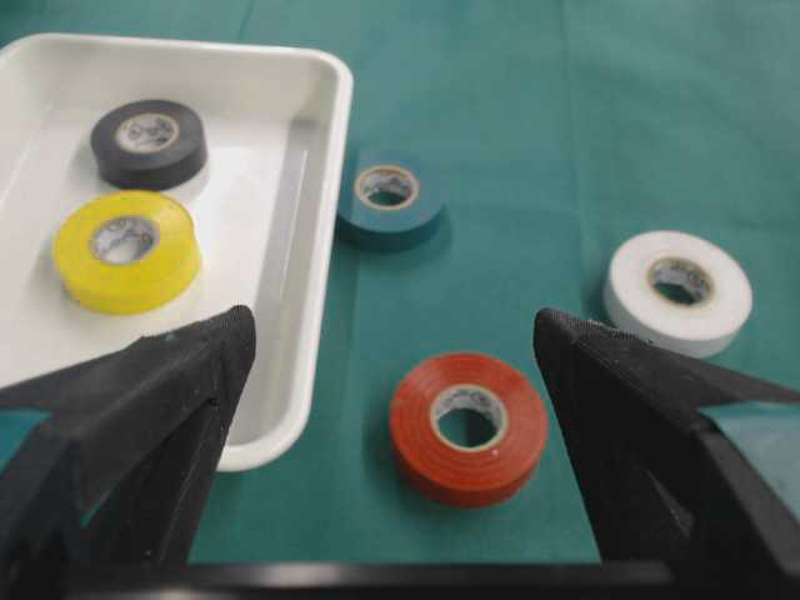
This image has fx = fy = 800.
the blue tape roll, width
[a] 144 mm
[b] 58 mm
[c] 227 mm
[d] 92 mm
[b] 58 mm
